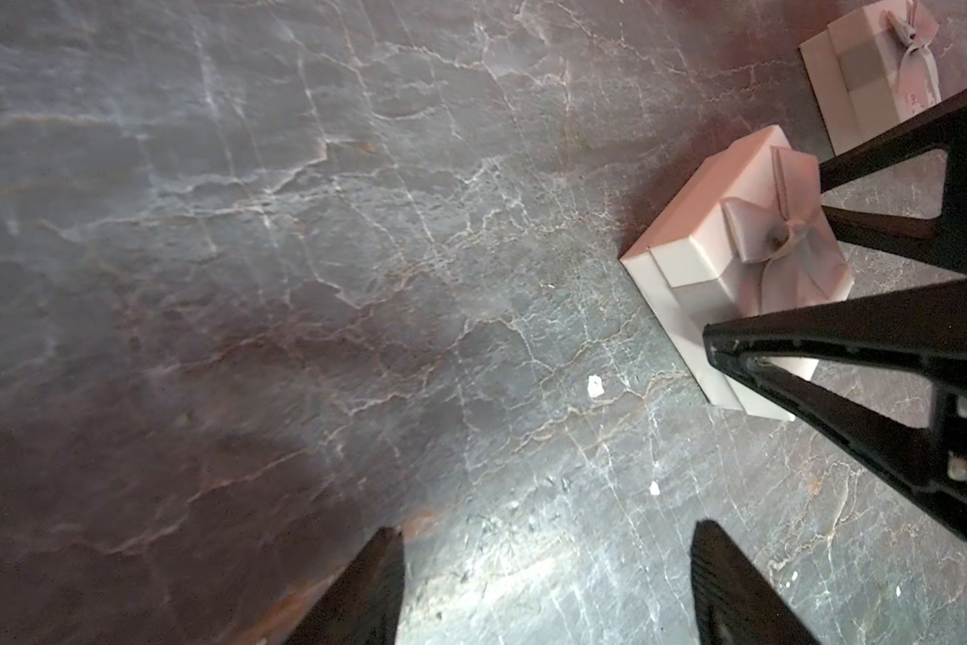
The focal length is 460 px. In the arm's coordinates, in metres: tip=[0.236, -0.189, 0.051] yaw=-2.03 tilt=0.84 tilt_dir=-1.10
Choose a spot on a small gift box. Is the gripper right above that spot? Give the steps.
Small gift box: at (738, 252)
Where the gripper would land: (465, 501)
Gap right in the picture ≈ 0.075 m
Gap up in the picture ≈ 0.069 m
Picture right, in the arm's axes = (cos(yaw), sin(yaw)) = (cos(-2.03), sin(-2.03)) = (-0.443, -0.896)
Picture up, in the arm's axes = (-sin(yaw), cos(yaw)) = (0.896, -0.443)
Move = gap right · picture right + gap up · picture up = 0.075 · (-0.443, -0.896) + 0.069 · (0.896, -0.443) = (0.029, -0.098) m
Target = tip + move = (0.236, -0.189) + (0.029, -0.098) = (0.265, -0.287) m
Distance to move = √(0.029² + (-0.098)²) = 0.102 m
Lined up (within 0.02 m)? 0.102 ≥ 0.02, so no
